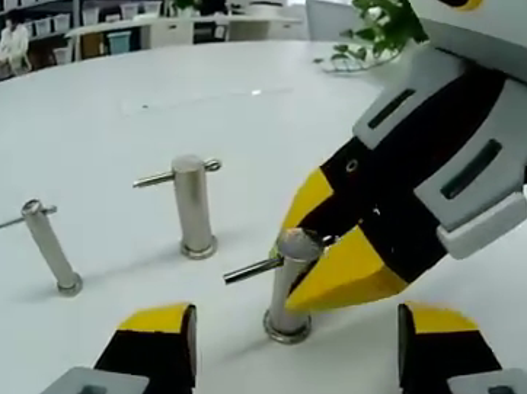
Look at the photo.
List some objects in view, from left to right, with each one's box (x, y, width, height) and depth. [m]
- white storage bin: [52, 15, 19, 17], 3.275 m
- white storage bin: [82, 7, 18, 19], 3.476 m
- teal bin: [106, 32, 25, 23], 3.681 m
- white storage bin: [119, 1, 22, 19], 3.758 m

